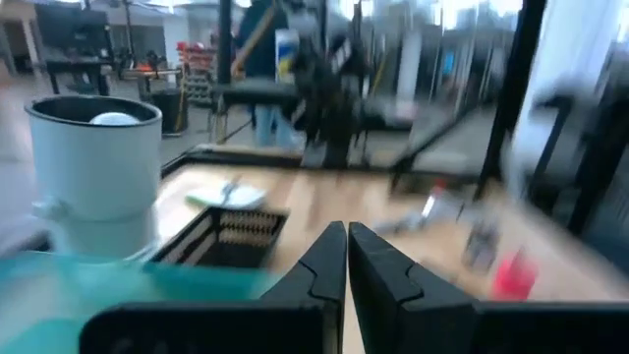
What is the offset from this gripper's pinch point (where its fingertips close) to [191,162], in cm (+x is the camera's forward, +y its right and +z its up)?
(68.2, -32.5, 6.3)

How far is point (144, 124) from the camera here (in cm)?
30.5

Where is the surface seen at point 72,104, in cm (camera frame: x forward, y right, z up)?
(33.0, -25.7, 7.9)

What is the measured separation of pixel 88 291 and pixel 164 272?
73 millimetres

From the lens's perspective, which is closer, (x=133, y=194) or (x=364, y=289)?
(x=364, y=289)

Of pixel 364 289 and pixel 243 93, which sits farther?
pixel 243 93

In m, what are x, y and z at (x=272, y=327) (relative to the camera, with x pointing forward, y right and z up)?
(0.035, -0.005, -0.016)

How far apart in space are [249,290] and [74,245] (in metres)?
0.185

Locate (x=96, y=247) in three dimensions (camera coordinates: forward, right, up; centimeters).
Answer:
(32.5, -22.7, -6.9)

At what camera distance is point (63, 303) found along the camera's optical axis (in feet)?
0.964

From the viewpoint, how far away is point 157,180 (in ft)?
1.189

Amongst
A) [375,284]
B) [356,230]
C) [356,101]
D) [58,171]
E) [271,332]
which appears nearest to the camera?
[271,332]

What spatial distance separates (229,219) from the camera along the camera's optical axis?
0.460 meters

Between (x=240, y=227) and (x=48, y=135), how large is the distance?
252 millimetres

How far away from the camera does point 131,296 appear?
0.310 metres

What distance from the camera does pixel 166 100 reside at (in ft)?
11.759

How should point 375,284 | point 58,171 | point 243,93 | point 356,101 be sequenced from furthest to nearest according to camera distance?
point 243,93 > point 356,101 > point 58,171 > point 375,284

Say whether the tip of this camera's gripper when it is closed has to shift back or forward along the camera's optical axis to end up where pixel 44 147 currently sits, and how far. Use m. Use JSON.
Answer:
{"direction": "forward", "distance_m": 0.159}

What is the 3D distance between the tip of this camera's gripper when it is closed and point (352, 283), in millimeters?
19

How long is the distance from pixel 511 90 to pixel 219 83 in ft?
3.122

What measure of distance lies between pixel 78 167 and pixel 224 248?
21.9cm

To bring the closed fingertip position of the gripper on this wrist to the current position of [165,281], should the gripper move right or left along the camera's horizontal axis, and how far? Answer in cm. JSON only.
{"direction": "left", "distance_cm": 15.7}

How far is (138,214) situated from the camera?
0.346 meters

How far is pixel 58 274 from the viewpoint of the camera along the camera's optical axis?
30.6 cm

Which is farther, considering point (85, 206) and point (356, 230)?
point (85, 206)

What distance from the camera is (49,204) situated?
0.291 meters

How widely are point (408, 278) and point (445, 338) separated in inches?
0.95
